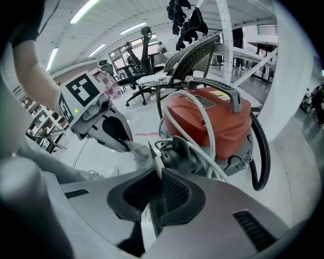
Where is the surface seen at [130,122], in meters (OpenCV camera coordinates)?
(-0.387, -0.102, 0.952)

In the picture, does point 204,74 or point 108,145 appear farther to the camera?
point 204,74

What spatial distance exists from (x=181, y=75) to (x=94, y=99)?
39.2 centimetres

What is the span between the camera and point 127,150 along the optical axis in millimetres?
174

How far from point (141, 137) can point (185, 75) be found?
62.4 cm

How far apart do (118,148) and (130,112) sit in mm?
1097

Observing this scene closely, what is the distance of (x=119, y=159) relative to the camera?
1.947ft

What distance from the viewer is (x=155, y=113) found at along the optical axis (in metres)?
0.958

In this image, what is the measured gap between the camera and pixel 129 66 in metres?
0.778

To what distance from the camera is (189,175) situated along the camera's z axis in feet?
0.250

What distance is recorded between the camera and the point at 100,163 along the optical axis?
0.591 metres

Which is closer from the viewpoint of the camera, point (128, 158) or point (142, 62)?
point (128, 158)

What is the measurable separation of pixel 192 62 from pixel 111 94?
3.327 ft

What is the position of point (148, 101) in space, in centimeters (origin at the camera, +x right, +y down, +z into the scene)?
(-21.8, -50.4, 126.4)

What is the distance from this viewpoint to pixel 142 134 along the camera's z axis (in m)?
0.761

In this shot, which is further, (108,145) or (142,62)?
(142,62)

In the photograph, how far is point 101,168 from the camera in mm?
547
